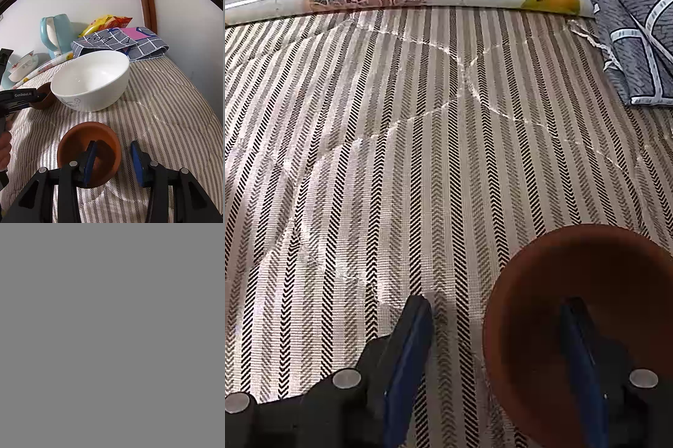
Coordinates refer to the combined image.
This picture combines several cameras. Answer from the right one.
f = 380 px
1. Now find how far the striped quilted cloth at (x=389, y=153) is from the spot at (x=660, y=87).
~14.6 centimetres.
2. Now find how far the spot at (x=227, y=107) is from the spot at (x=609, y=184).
~20.2 centimetres.
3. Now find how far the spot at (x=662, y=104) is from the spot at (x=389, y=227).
~16.0 centimetres.
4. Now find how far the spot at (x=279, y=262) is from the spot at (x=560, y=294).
~10.5 centimetres.
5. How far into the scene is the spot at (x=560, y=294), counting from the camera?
~12.3 centimetres.
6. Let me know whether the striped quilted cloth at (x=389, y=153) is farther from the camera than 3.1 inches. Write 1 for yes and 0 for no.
1
